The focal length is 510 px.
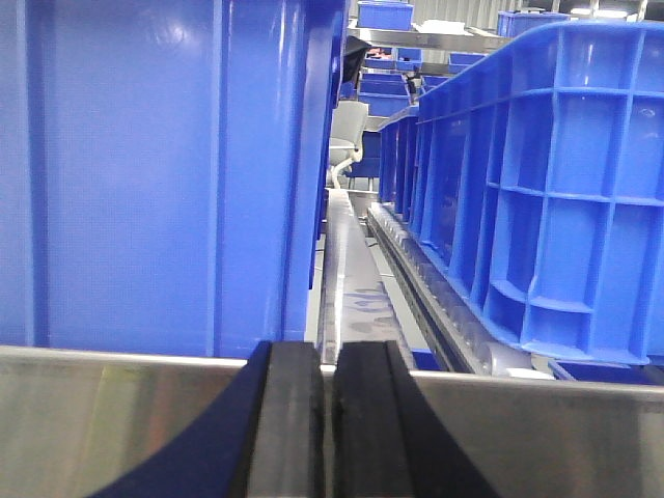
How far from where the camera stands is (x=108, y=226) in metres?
0.21

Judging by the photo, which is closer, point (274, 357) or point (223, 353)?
point (274, 357)

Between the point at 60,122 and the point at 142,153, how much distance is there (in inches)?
1.32

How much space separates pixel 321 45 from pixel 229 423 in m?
0.17

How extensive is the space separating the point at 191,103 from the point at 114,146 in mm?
35

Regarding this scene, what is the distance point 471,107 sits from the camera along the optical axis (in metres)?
0.37

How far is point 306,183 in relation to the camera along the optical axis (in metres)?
0.22

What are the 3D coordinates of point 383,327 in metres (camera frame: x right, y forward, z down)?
(0.037, 0.304, 0.060)

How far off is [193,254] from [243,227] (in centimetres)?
2.4

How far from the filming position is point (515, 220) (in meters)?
0.28

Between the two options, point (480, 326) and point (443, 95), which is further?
point (443, 95)

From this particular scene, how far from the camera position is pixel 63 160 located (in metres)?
0.21

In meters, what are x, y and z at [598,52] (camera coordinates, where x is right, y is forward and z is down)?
(0.126, 0.236, -0.079)

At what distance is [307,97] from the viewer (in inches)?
8.49

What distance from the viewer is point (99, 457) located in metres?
0.21

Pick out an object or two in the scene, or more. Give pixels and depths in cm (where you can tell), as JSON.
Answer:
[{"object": "steel beam", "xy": [348, 270]}, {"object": "neighbour crate", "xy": [560, 176], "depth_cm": 25.1}]

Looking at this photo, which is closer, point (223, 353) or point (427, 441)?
point (427, 441)

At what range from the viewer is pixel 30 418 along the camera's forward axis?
20.7 cm
